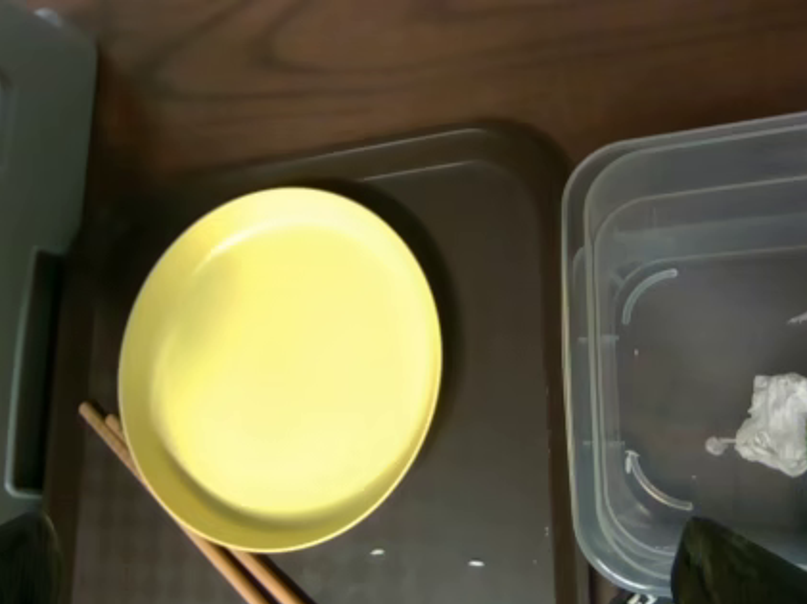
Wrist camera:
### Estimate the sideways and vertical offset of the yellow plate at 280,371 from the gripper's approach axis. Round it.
Left by 4 centimetres, then down by 8 centimetres

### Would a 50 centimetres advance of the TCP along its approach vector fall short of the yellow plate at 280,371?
No

